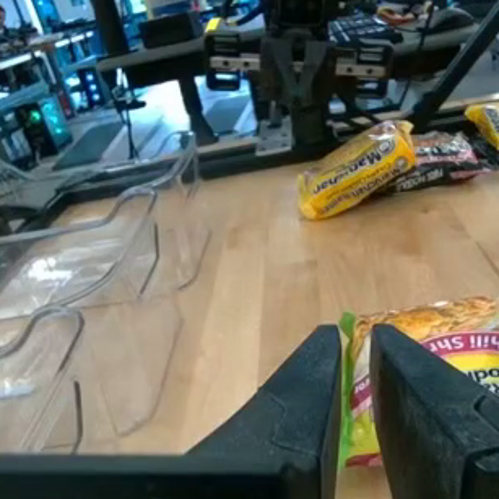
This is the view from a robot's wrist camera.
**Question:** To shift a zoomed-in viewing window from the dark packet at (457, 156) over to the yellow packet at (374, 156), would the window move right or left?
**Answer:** left

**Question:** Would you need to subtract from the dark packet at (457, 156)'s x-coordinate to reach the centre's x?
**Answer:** yes

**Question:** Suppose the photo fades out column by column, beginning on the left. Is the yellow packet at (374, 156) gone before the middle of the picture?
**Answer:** no

